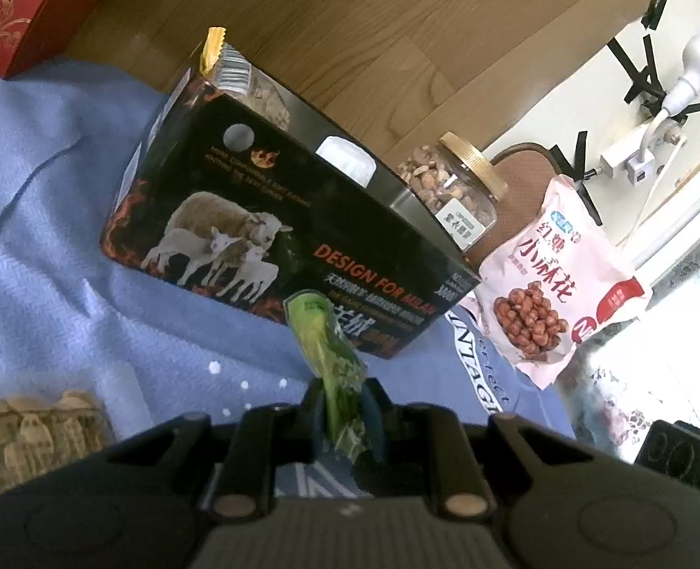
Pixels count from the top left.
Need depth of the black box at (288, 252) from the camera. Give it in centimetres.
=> 17.0 cm
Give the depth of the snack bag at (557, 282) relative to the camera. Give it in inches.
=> 17.8 in
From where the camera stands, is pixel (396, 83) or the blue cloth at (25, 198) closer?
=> The blue cloth at (25, 198)
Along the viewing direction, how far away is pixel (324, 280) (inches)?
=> 7.4 in
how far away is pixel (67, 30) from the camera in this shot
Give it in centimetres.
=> 18.2 cm
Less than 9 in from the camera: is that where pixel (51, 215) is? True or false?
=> True
